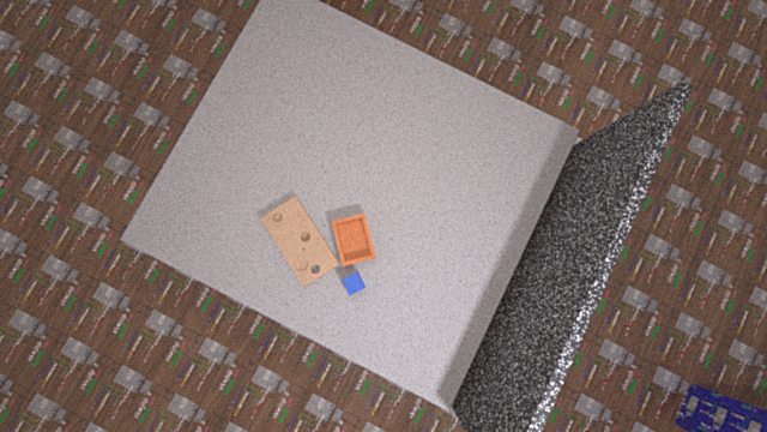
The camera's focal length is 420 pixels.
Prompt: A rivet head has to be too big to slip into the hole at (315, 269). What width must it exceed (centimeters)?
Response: About 2.1cm

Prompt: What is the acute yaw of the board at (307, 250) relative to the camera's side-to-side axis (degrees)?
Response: About 57 deg

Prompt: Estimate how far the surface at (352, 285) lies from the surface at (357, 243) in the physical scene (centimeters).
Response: About 10.0cm

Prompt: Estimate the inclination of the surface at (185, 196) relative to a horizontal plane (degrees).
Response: About 0 deg

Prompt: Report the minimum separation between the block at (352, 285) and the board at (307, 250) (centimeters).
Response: About 3.2cm

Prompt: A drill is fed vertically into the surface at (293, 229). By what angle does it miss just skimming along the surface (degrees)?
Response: About 90 deg

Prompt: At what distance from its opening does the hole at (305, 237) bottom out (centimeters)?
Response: About 1.6cm

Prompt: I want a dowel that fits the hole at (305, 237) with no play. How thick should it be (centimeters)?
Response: About 2.2cm

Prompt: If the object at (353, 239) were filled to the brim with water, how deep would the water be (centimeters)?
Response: About 2.5cm

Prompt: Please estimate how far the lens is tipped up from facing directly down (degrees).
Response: About 7 deg

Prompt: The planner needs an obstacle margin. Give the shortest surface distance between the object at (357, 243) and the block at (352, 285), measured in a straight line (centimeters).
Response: About 2.0cm

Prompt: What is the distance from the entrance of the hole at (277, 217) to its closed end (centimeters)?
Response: About 1.1cm

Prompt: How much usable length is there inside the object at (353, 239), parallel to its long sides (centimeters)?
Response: About 8.7cm

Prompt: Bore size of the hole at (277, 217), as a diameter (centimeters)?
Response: About 2.2cm

